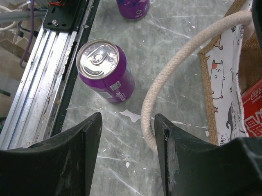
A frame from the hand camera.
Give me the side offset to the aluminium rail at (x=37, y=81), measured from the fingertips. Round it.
Left 20 cm.
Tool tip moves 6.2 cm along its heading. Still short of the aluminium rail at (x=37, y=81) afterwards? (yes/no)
Yes.
